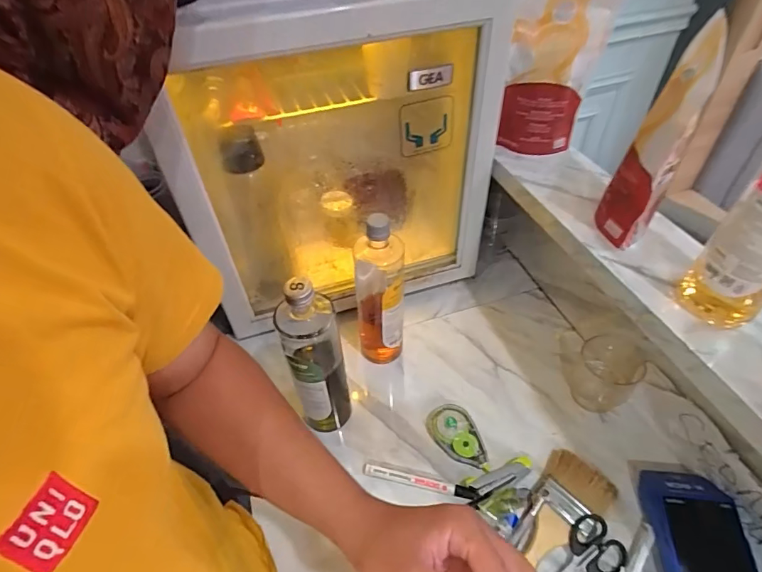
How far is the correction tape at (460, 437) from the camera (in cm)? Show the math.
Opposite edges: (438, 406), (483, 471)
Physical span: about 11.2 cm
Apparent span = sqrt((483 - 438)^2 + (471 - 406)^2) = 79 px
Focal length: about 440 px
Depth = focal length * physical span / apparent span = 440 * 11.2 / 79 = 62.4 cm
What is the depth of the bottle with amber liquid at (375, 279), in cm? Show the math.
Opposite edges: (379, 212), (379, 365)
Physical span: about 22.6 cm
Apparent span = 365 - 212 = 153 px
Depth = focal length * physical span / apparent span = 440 * 22.6 / 153 = 65.0 cm
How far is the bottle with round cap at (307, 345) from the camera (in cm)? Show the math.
Opposite edges: (292, 277), (337, 430)
Physical span: about 20.4 cm
Apparent span = sqrt((337 - 292)^2 + (430 - 277)^2) = 159 px
Depth = focal length * physical span / apparent span = 440 * 20.4 / 159 = 56.5 cm
